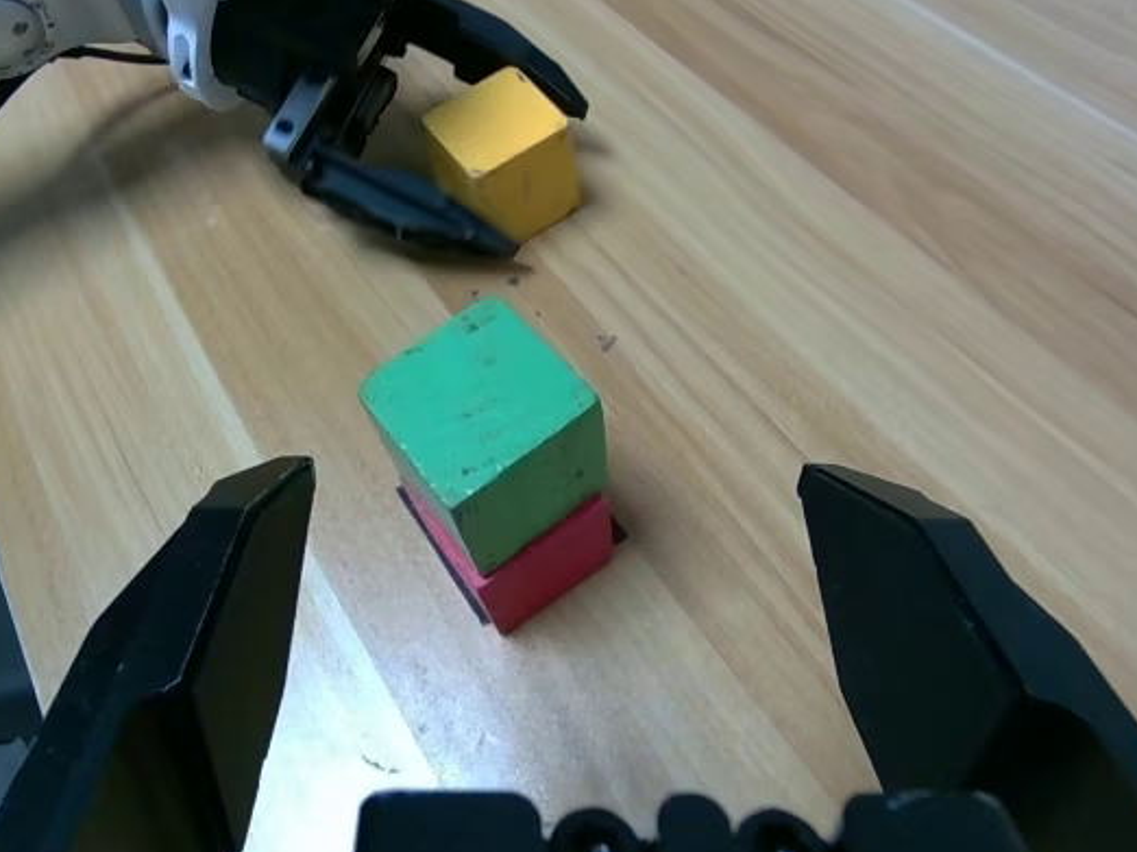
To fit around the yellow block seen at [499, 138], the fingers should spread 0.047 metres.
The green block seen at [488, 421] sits 0.185 metres from the camera.
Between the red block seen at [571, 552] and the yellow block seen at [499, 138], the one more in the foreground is the red block.
